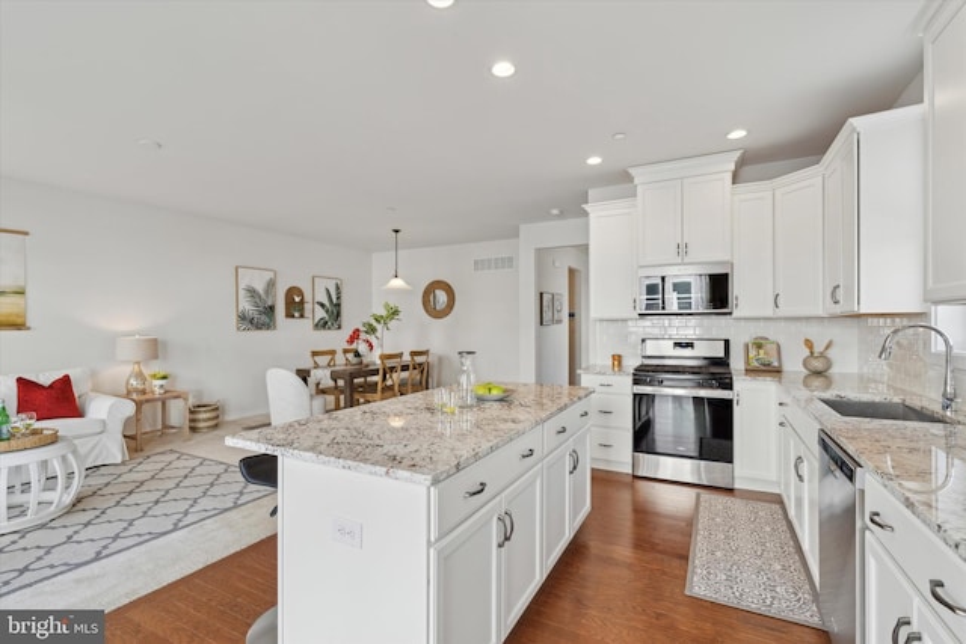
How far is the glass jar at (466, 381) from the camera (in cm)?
224.0
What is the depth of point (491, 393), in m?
2.371
